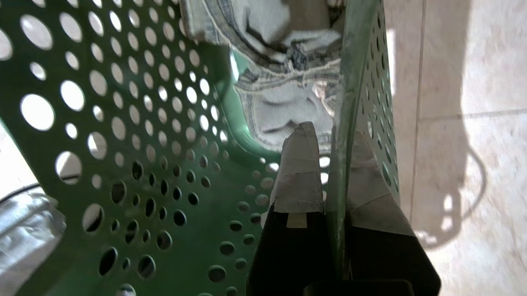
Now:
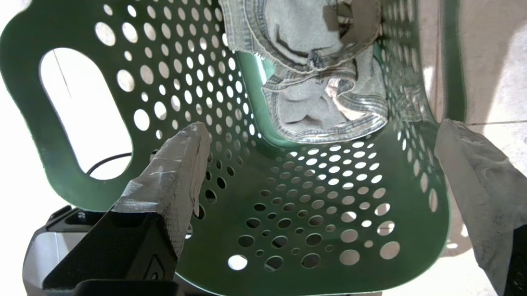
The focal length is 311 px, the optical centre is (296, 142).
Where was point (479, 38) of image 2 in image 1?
[470, 20]
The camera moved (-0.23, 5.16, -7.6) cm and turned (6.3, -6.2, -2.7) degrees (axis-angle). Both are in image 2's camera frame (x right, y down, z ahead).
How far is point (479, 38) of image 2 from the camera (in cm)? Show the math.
In image 1: (470, 20)
Lens distortion: small
Corrected for the turn = (470, 20) rotated by (-6.3, 6.2, 2.7) degrees = (515, 60)
Parallax in x = 515 - 479 = 36 px
Pixels from centre = 515 - 296 = 219 px
Depth = (focal length · move right - pixels from centre · move ahead) / parallax = (311 · (-0.23) - 219 · (-7.6)) / 36 = (-71.53 - (-1664.4)) / 36 = 1592.87 / 36 = 44.2 cm
